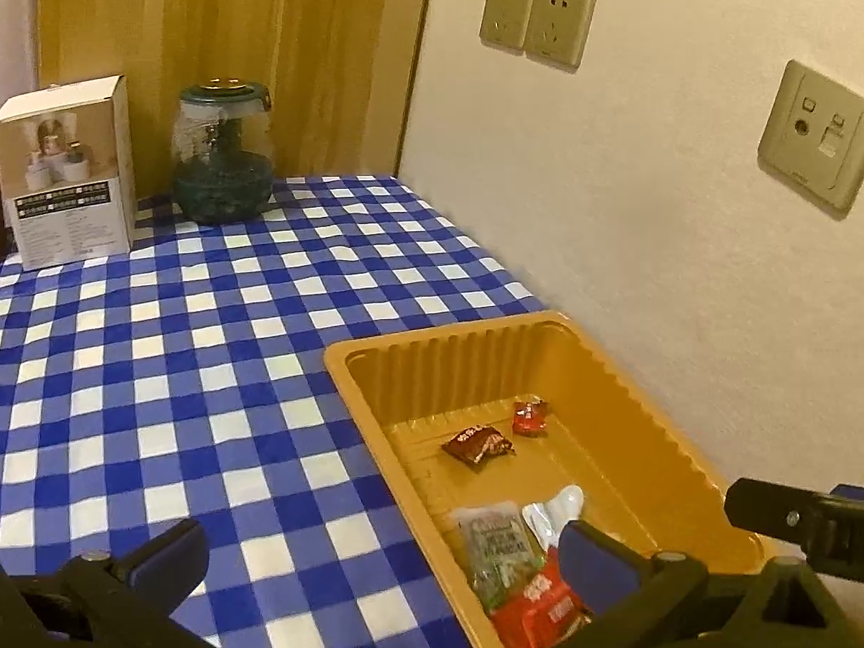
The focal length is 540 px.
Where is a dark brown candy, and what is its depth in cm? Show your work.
Location: (475, 445)
Opposite edges: (453, 456), (503, 434)
Apparent span = sqrt((503 - 453)**2 + (456 - 434)**2) = 55 px
Real span ~ 4.1 cm
Distance from the camera = focal length * real span / apparent span = 540 * 4.1 / 55 = 40.3 cm
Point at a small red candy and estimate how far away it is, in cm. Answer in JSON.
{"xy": [529, 418], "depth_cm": 40.9}
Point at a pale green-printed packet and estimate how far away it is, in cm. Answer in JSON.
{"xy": [495, 544], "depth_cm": 30.9}
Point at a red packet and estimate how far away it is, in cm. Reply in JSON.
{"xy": [538, 612], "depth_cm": 24.2}
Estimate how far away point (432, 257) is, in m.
0.61
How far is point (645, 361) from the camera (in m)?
0.46
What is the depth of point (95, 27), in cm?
46.0
